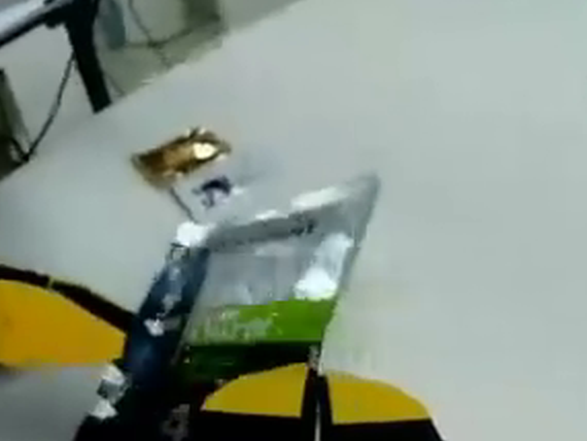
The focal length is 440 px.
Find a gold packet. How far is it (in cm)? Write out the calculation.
Pixel: (198, 147)
Edge pixels: (142, 175), (216, 138)
Size in the image = √((216 − 142)² + (175 − 138)²) = 83 px
Physical size ≈ 6.1 cm
Depth = focal length × physical size ÷ size in the image = 440 × 6.1 ÷ 83 = 32.3 cm
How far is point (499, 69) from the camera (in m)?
0.372
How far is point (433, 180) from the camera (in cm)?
25.0
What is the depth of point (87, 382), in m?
0.158
